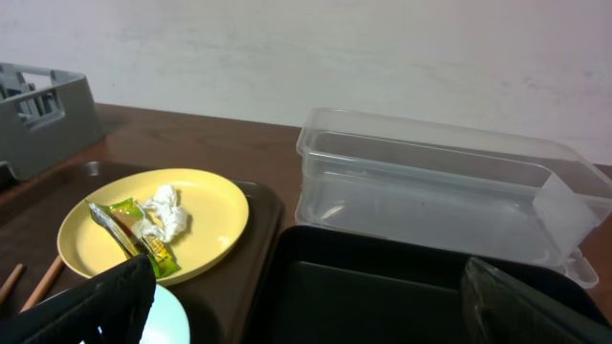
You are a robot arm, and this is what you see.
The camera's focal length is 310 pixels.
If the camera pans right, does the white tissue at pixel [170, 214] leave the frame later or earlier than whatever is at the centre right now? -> earlier
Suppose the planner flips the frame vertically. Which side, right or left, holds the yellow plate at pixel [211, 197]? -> left
